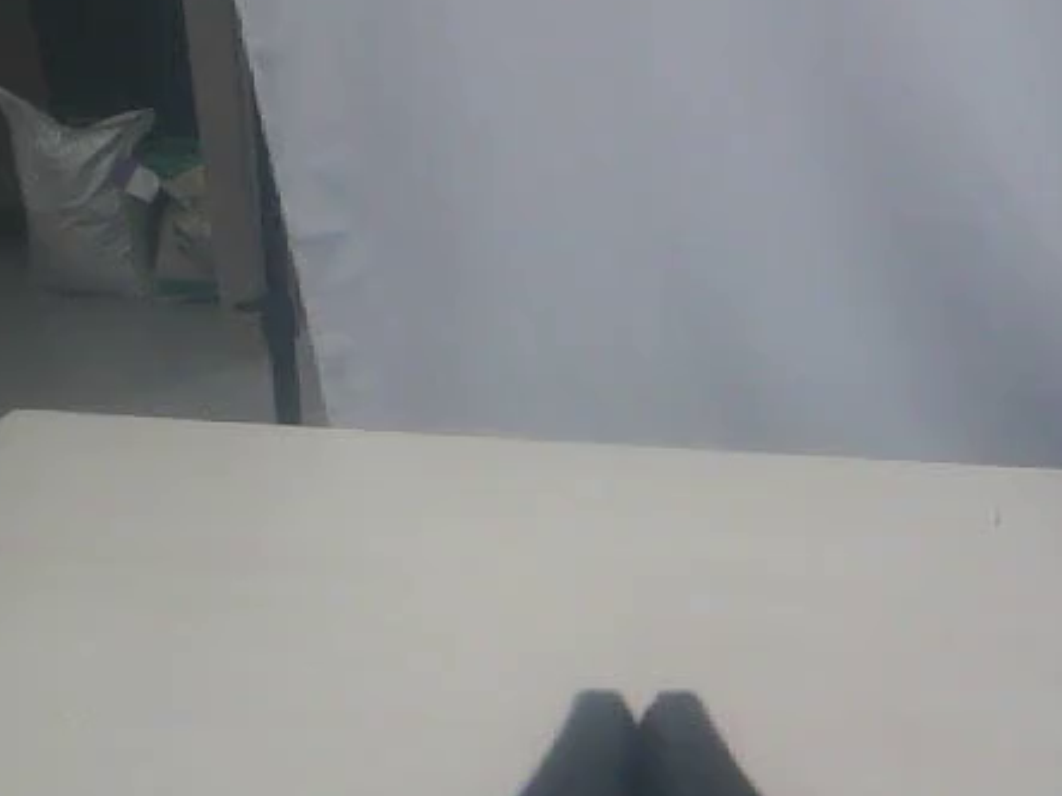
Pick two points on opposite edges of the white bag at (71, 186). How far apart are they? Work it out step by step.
True size ≈ 28.5 cm
Endpoints: (70, 290), (72, 127)
Size in pixels = √((72 - 70)² + (290 - 127)²) = 163 px
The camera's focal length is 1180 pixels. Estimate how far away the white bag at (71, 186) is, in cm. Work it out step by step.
Distance from the camera = focal length · true size / size in pixels = 1180 · 28.5 / 163 = 206.3 cm
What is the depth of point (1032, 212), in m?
0.713
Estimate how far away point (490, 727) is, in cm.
44.6
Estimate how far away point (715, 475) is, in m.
0.653
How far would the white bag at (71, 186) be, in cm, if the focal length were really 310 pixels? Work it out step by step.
Distance from the camera = focal length · true size / size in pixels = 310 · 28.5 / 163 = 54.2 cm
